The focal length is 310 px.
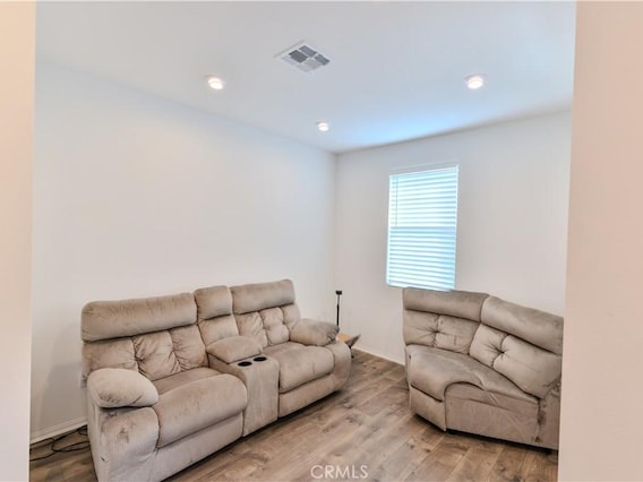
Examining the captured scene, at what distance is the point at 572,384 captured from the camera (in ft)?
1.84

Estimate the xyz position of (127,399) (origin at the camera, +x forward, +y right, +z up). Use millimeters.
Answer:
(1781, -1083, -892)

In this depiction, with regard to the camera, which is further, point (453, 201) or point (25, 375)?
point (453, 201)

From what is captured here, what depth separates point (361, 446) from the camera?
7.40ft

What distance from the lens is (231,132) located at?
3.32 m

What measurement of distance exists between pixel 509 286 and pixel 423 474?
191 centimetres

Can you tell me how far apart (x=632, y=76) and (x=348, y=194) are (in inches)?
157

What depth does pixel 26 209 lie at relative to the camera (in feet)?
2.76

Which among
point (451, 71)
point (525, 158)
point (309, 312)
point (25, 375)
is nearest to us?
point (25, 375)

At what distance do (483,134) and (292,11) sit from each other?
7.92 ft

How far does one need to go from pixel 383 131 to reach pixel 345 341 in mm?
2422

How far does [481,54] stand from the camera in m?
1.92

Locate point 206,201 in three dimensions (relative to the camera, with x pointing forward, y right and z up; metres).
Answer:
(3.15, -1.14, 0.39)

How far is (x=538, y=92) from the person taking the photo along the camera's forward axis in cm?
235

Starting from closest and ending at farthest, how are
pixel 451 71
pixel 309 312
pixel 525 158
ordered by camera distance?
pixel 451 71 < pixel 525 158 < pixel 309 312

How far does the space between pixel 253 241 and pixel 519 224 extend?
279 cm

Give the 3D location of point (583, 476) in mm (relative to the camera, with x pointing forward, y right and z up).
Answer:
(532, 472, -424)

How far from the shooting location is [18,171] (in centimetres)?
83

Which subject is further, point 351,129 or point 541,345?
point 351,129

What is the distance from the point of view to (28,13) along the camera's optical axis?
2.71 ft

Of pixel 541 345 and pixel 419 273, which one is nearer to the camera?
pixel 541 345

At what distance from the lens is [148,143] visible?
9.14ft

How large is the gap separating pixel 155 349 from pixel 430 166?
3295 millimetres
